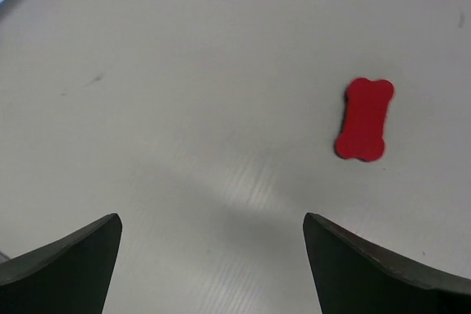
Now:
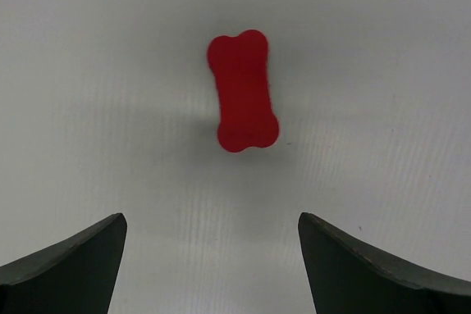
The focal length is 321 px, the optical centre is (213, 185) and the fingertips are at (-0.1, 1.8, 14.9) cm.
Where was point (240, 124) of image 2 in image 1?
[355, 139]
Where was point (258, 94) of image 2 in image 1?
[375, 123]
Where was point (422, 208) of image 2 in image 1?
out of view
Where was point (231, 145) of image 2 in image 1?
[342, 153]
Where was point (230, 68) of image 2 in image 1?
[361, 101]
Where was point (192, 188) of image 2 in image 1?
[297, 177]
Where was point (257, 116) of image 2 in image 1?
[370, 137]
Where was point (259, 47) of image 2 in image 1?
[387, 92]
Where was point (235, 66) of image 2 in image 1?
[365, 100]
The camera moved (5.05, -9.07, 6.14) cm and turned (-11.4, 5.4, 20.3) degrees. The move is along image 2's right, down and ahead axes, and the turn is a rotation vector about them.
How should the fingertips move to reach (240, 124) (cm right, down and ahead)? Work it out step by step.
Match in image 1: (355, 139)
Lens distortion: small
Without the rotation = (355, 139) rotated by (11.4, -5.4, -20.3) degrees = (292, 31)
Shift in y = 31 - 124 = -93 px
Pixels from centre = 31 - 185 = -154 px
Depth = (focal length * move down - pixels from centre * move ahead) / shift = (321 * (-9.07) - (-154) * 6.14) / (-93) = (-2911.47 - (-945.56)) / (-93) = -1965.91 / (-93) = 21.1 cm
Right of the camera = (x - centre x) * depth / focal length = (240 - 213) * 21.1 / 321 = 1.8 cm
Down from the camera = (y - centre y) * depth / focal length = (124 - 185) * 21.1 / 321 = -4.0 cm
From the fingertips = (right, down, depth) - fingertips = (1.8, -4.0, 21.1) - (-0.1, 1.8, 14.9) = (1.9, -5.8, 6.2) cm
Between the fingers? no
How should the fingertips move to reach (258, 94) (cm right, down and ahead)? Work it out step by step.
Match in image 1: (375, 123)
Lens distortion: small
Without the rotation = (375, 123) rotated by (11.4, -5.4, -20.3) degrees = (306, 8)
Shift in y = 8 - 94 = -86 px
Pixels from centre = 8 - 185 = -177 px
Depth = (focal length * move down - pixels from centre * move ahead) / shift = (321 * (-9.07) - (-177) * 6.14) / (-86) = (-2911.47 - (-1086.78)) / (-86) = -1824.69 / (-86) = 21.2 cm
Right of the camera = (x - centre x) * depth / focal length = (258 - 213) * 21.2 / 321 = 3.0 cm
Down from the camera = (y - centre y) * depth / focal length = (94 - 185) * 21.2 / 321 = -6.0 cm
From the fingertips = (right, down, depth) - fingertips = (3.0, -6.0, 21.2) - (-0.1, 1.8, 14.9) = (3.1, -7.8, 6.3) cm
Between the fingers? no
